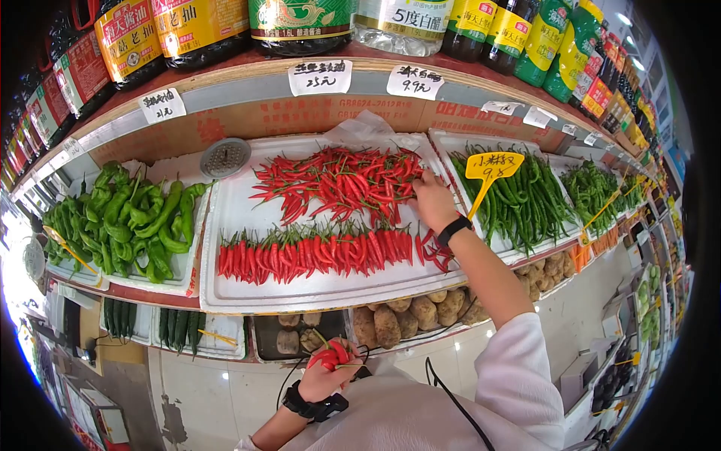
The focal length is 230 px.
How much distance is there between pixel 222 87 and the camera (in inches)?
7.00

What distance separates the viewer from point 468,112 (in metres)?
0.613

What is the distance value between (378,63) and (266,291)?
41.4cm

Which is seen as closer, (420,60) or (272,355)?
(420,60)

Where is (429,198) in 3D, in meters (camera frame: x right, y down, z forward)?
(0.157, -0.028, 0.425)

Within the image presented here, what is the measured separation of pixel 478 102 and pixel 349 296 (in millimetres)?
370

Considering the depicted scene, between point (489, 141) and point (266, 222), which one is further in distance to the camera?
point (489, 141)

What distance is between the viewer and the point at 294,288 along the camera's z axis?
41.7 centimetres

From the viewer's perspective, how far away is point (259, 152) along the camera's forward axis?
0.580 meters

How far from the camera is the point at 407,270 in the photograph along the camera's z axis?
45.3 cm

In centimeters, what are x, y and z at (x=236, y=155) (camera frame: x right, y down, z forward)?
(-28.9, -14.9, 53.4)

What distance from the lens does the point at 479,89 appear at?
0.214m

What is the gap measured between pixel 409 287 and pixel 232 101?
1.337 feet

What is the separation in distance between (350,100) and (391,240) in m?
0.367

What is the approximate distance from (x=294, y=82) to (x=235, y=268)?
0.352 metres

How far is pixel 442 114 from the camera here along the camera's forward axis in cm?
60.7

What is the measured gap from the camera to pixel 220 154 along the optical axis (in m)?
0.529

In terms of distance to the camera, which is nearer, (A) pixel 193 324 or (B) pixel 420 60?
(B) pixel 420 60

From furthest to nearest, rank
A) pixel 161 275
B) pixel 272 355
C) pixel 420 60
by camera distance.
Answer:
1. pixel 272 355
2. pixel 161 275
3. pixel 420 60

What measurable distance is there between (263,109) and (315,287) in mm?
454

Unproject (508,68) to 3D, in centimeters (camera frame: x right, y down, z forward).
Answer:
(23.2, -20.9, 22.3)

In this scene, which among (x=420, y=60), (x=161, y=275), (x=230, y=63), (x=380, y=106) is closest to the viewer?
(x=230, y=63)

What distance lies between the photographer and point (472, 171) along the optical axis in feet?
1.071
